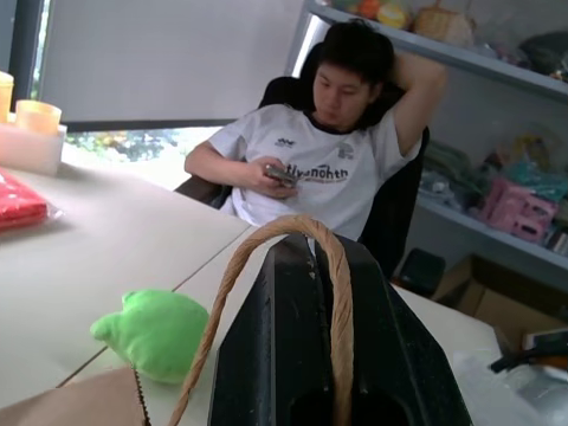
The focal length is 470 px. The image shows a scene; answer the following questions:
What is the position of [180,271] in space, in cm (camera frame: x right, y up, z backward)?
(-12.0, -6.8, -53.7)

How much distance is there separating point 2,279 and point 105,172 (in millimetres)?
361

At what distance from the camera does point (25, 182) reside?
0.607 meters

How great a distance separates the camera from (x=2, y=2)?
0.888 meters

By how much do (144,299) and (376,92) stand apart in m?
0.817

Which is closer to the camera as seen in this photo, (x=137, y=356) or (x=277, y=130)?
(x=137, y=356)

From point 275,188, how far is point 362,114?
0.926ft

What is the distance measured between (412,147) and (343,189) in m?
0.190

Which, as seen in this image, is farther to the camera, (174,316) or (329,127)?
(329,127)

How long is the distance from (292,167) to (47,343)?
822 mm

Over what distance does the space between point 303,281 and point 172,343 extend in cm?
30.2

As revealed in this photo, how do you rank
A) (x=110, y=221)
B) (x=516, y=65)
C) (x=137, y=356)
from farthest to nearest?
(x=516, y=65) → (x=110, y=221) → (x=137, y=356)

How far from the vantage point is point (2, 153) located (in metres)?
0.614

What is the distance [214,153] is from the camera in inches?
48.35

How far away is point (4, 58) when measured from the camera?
91.6 centimetres

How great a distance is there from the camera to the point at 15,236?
48.4 centimetres

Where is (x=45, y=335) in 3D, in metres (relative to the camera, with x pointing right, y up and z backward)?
(-0.193, -0.100, -0.366)

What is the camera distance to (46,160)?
647mm

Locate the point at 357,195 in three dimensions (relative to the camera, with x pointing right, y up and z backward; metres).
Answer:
(0.176, 0.041, -1.131)

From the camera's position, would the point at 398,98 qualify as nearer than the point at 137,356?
No

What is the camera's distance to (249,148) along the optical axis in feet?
3.977

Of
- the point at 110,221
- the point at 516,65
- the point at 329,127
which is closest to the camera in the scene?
the point at 110,221

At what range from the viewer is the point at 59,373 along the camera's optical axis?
0.337 m
